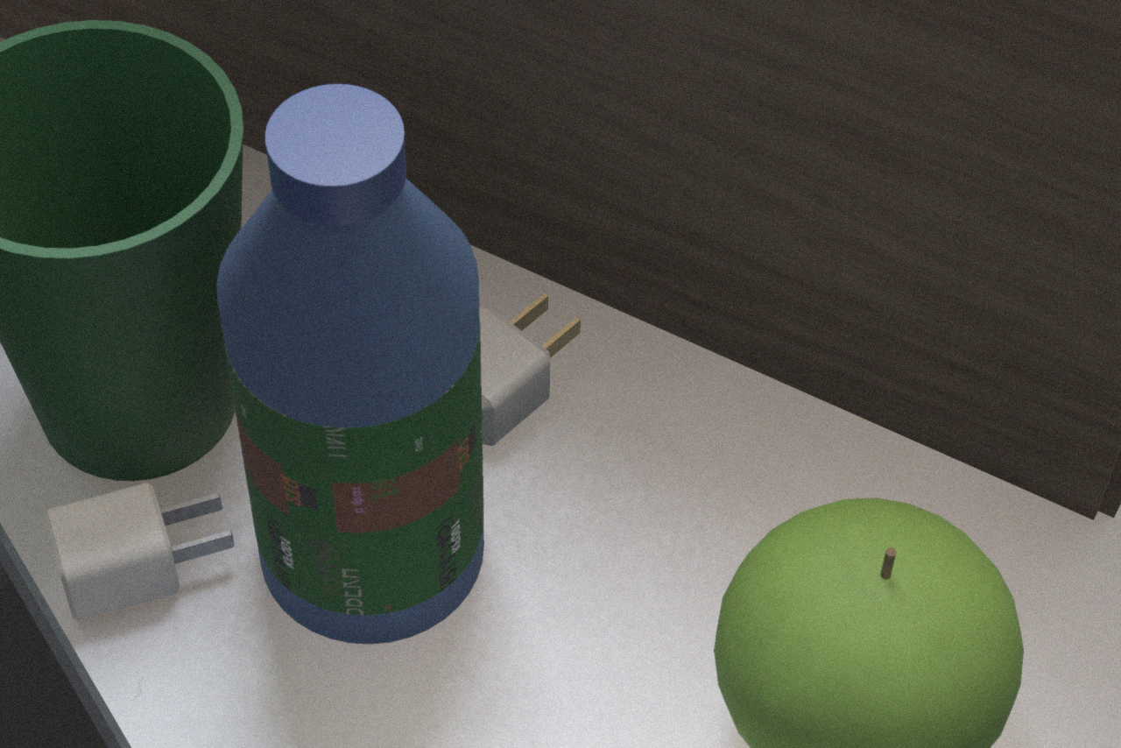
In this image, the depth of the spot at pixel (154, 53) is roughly 60 cm.
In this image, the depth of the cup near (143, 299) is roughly 57 cm.
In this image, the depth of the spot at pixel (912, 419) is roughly 65 cm.
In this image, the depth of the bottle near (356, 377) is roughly 52 cm.
